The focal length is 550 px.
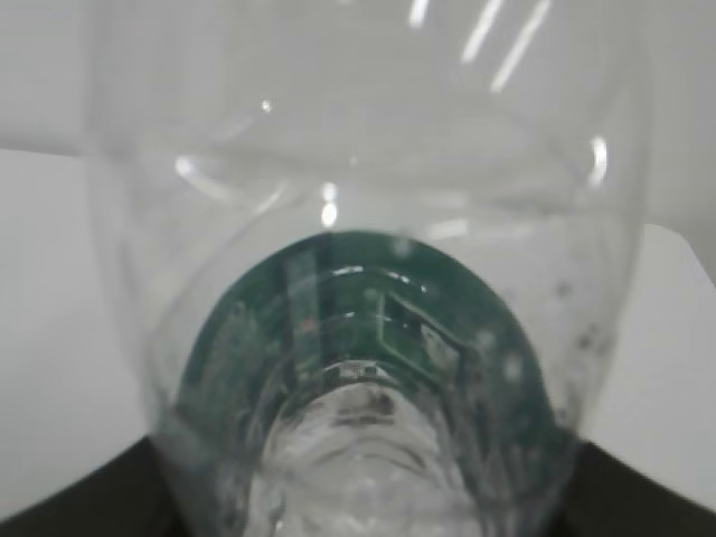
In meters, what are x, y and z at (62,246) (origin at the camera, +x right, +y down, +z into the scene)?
(-0.238, -0.001, 0.442)

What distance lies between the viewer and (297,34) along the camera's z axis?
1.197ft

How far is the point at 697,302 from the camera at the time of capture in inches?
16.72

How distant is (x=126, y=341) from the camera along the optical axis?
36.1 cm

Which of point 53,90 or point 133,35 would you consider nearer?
point 133,35

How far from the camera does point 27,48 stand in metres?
0.493

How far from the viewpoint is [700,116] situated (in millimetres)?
449

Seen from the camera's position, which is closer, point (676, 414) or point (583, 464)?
point (583, 464)

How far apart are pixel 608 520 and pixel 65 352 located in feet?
1.200

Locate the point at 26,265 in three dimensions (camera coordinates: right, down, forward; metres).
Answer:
(-0.254, 0.013, 0.421)

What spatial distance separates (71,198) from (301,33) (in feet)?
0.905

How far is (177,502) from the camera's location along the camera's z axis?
0.216 ft

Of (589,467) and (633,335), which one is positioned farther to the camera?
(633,335)

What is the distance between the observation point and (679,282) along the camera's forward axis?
445 mm

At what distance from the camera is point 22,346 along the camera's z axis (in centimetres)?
35.6

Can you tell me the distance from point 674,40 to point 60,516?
0.482m

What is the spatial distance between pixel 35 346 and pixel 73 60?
0.274 m
